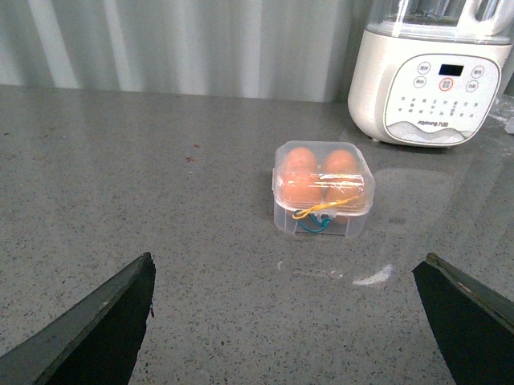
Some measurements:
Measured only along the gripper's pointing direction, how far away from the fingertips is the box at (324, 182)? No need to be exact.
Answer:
Ignoring sideways offset, the box at (324, 182) is ahead of the fingertips along the approach axis by 20 cm.
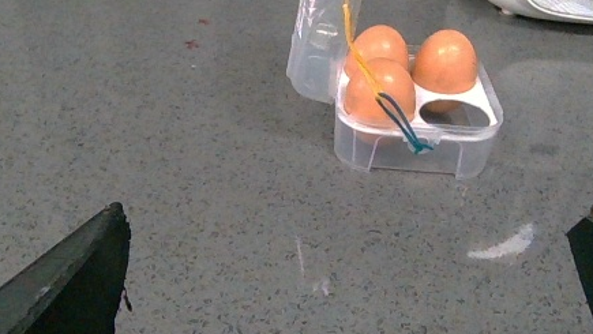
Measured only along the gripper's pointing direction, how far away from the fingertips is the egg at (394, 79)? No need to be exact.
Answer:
Ignoring sideways offset, the egg at (394, 79) is ahead of the fingertips along the approach axis by 20 cm.
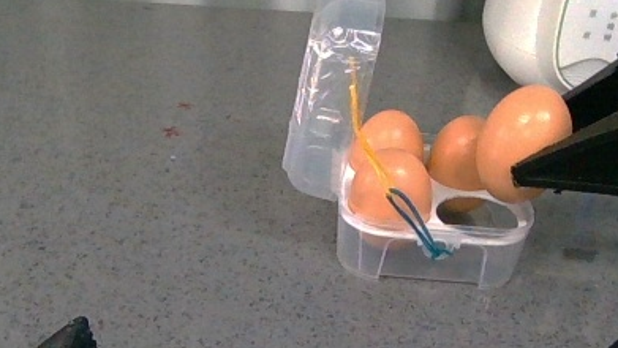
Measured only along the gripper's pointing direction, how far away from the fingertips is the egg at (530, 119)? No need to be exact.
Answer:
Ignoring sideways offset, the egg at (530, 119) is ahead of the fingertips along the approach axis by 19 cm.
